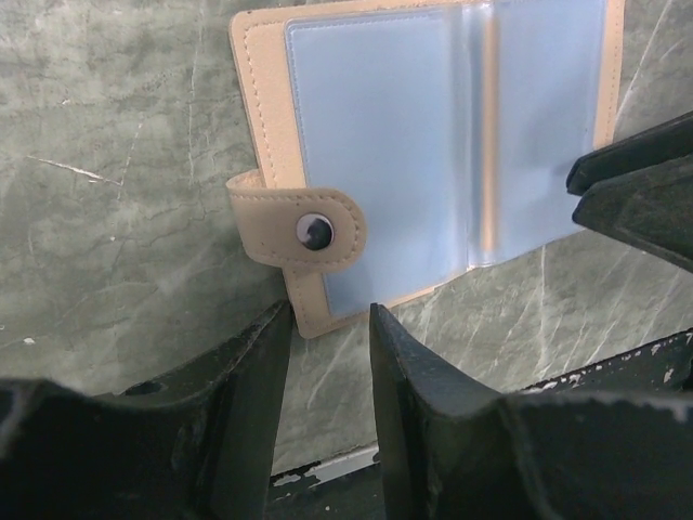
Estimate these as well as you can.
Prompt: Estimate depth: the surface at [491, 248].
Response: 17.7 centimetres

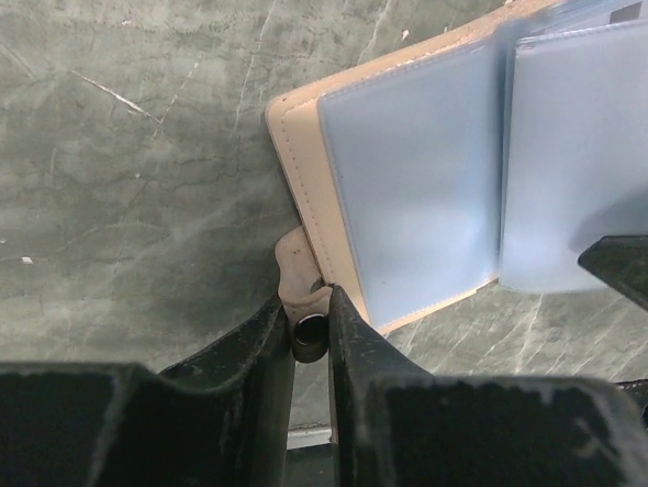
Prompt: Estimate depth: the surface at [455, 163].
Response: 13.9 centimetres

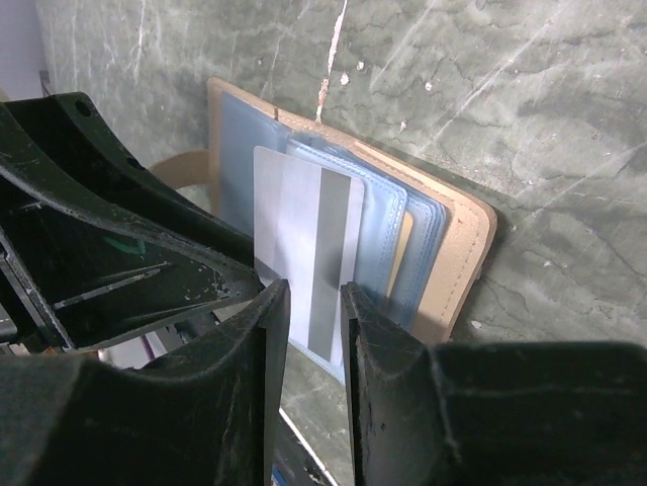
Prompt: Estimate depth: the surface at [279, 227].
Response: 17.1 centimetres

